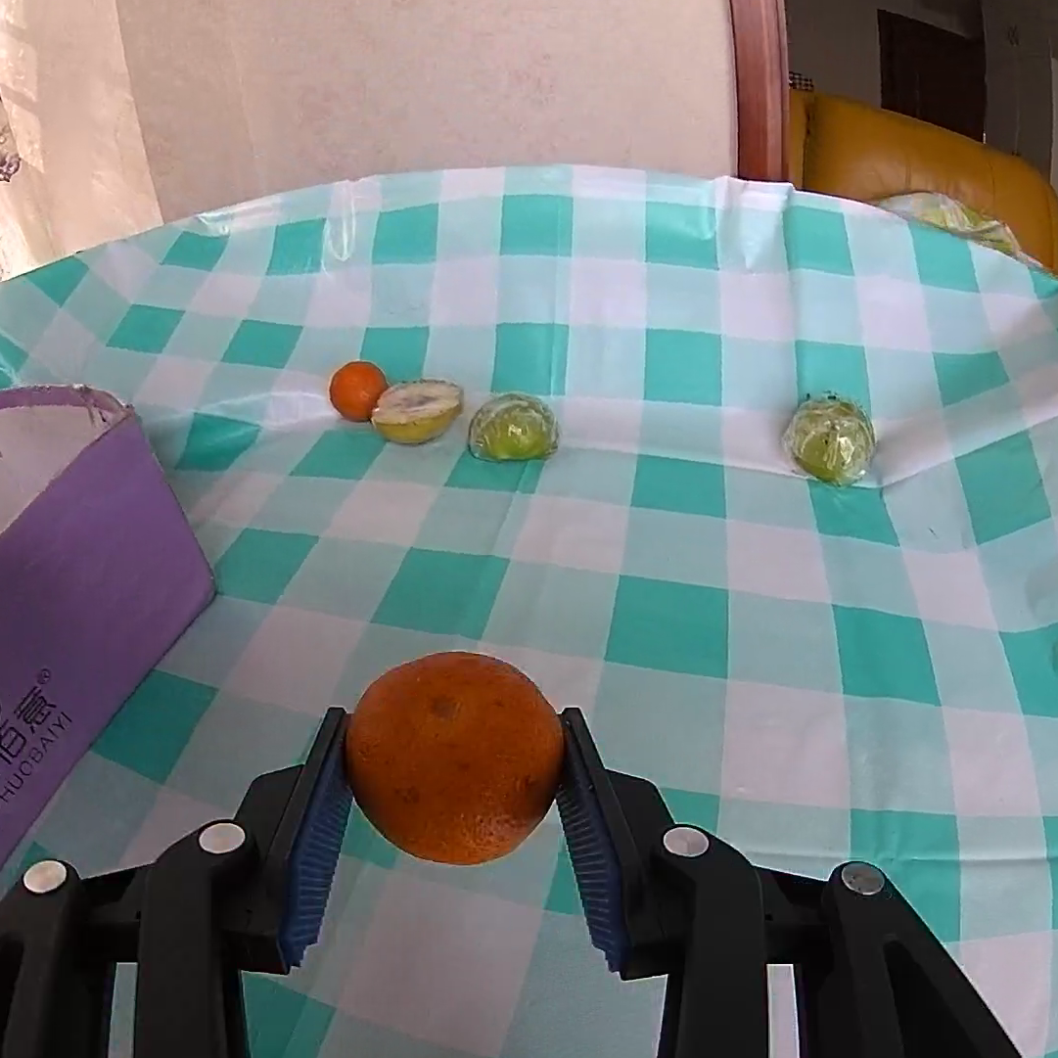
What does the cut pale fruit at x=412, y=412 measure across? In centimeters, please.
Around 5.9 cm.

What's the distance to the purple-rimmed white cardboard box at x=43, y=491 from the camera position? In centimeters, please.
Around 20.3 cm.

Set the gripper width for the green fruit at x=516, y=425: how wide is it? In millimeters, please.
Around 56 mm.

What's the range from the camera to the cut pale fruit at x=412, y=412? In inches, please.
Around 15.3 in.

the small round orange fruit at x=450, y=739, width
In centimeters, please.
Around 3.9 cm.

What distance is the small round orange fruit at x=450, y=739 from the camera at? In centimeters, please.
Around 10.0 cm.

